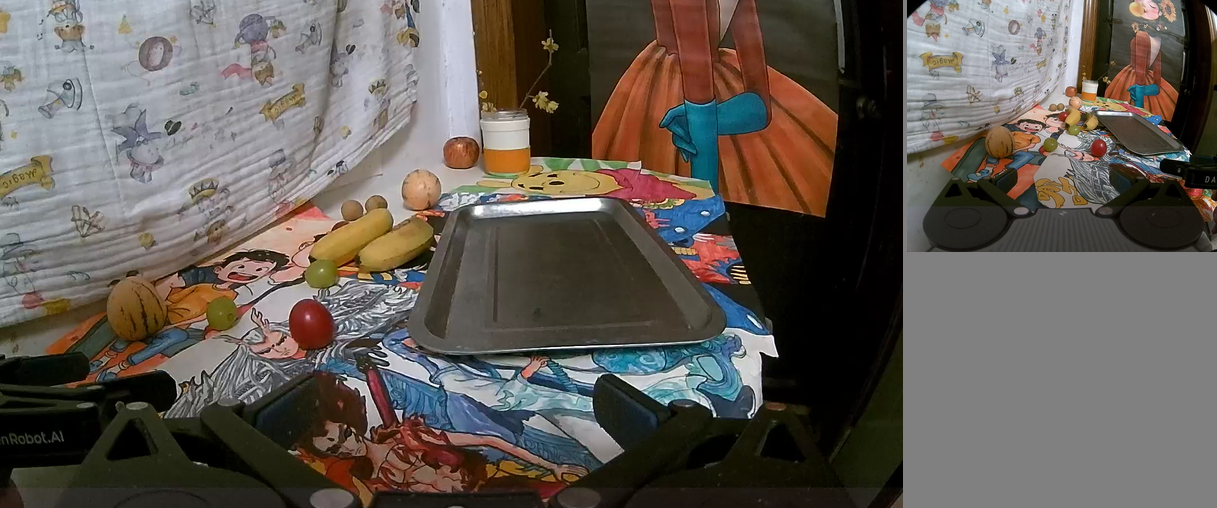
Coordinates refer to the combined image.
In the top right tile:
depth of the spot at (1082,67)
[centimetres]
75
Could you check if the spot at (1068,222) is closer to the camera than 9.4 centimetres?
Yes.
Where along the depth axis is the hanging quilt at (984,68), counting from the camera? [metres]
0.20
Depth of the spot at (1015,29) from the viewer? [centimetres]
23
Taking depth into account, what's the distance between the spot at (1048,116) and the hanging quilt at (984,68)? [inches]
10
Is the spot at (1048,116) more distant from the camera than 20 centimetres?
Yes.
